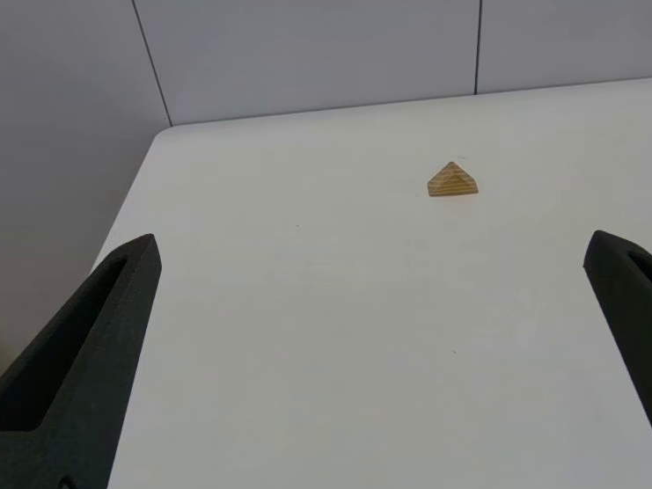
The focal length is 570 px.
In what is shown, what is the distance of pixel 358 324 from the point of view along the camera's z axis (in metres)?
0.435

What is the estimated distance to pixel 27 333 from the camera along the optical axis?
1.011 metres

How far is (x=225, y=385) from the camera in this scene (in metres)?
0.402

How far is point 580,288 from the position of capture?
0.438 meters

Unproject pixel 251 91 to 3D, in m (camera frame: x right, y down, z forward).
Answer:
(-0.093, -0.192, 0.725)

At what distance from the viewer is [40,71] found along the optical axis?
0.710 metres

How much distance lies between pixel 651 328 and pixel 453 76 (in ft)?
2.176

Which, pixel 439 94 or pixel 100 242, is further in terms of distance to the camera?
pixel 100 242

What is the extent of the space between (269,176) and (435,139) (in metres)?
0.190

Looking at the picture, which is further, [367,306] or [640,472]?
[367,306]

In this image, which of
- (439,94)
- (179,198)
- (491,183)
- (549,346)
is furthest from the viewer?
(439,94)

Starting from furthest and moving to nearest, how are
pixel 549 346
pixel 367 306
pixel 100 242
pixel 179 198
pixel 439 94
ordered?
pixel 100 242 > pixel 439 94 > pixel 179 198 > pixel 367 306 > pixel 549 346

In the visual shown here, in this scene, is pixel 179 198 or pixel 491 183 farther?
pixel 179 198

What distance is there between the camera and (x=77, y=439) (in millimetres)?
78

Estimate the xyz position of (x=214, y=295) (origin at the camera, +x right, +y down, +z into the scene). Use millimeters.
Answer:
(-94, 43, 479)

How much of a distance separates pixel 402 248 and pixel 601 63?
0.409 metres

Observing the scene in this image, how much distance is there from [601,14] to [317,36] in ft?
1.095

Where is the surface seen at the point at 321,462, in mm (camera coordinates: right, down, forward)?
(-3, 135, 345)

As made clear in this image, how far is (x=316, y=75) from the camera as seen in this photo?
0.712m

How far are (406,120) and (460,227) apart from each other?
0.217 meters

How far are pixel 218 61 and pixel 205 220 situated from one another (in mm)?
239

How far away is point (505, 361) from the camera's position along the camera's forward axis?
1.280 ft

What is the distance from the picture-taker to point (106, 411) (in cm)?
8.8
